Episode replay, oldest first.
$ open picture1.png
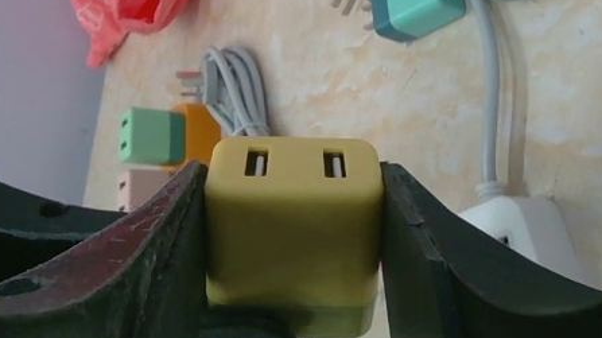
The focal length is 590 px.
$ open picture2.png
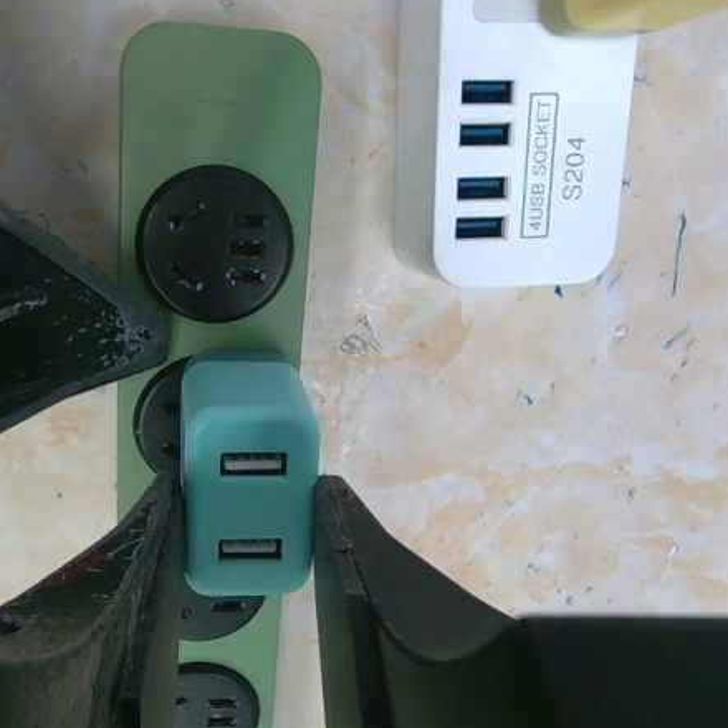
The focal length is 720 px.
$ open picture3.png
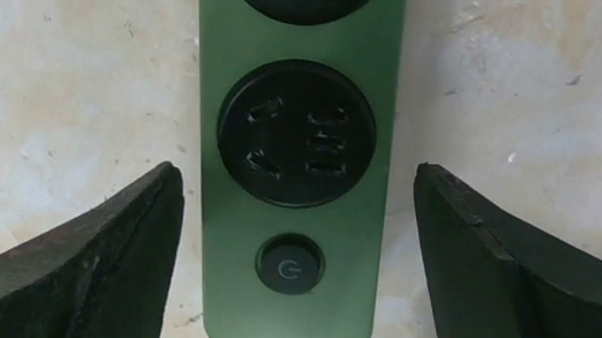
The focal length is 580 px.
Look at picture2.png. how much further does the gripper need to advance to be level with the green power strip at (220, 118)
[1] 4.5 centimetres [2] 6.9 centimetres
[2]
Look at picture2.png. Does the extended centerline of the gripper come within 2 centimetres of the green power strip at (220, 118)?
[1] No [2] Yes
[1]
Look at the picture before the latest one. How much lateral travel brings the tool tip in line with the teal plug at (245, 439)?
Left 0.2 centimetres.
